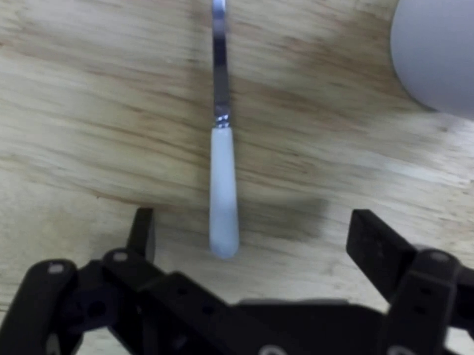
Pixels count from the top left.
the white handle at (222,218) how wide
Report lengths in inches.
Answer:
0.4
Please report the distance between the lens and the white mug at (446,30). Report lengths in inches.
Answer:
4.6
